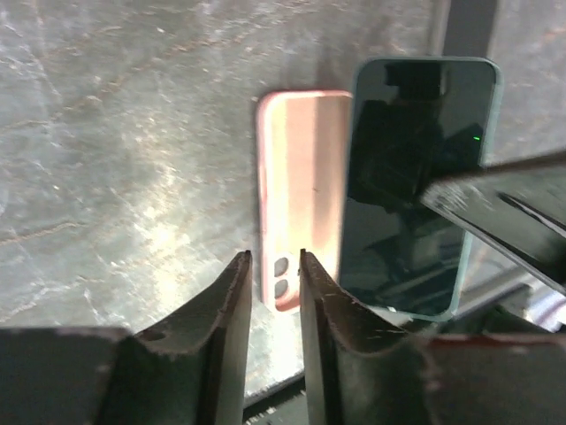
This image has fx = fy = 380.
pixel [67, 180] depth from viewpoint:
7.2 inches
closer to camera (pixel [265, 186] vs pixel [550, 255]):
pixel [550, 255]
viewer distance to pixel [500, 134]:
15.7 inches
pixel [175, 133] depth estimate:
8.2 inches
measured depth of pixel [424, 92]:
7.7 inches
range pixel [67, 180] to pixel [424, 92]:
7.2 inches
